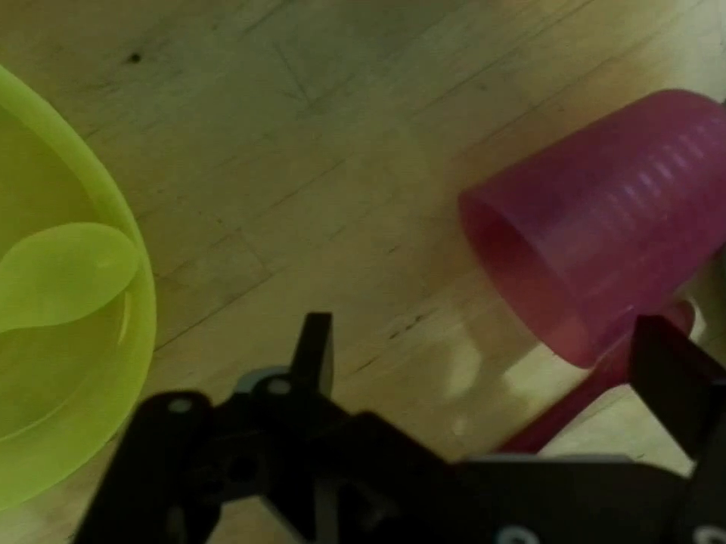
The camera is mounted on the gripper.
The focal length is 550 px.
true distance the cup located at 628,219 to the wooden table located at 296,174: 11 centimetres.
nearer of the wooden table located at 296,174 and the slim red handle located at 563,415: The wooden table.
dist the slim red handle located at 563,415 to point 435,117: 17 centimetres.
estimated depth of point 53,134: 18 centimetres.
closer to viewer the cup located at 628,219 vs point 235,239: The cup located at 628,219.
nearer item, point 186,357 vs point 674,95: Point 674,95.
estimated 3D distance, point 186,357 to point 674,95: 21 centimetres.
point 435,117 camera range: 21 centimetres.
